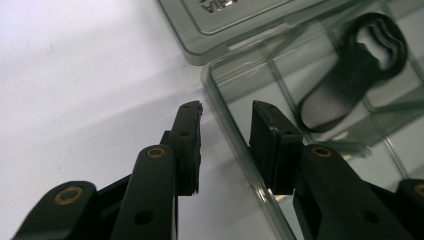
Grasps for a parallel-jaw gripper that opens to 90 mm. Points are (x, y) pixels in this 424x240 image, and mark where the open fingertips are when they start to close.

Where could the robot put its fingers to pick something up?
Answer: [[320, 34], [366, 116]]

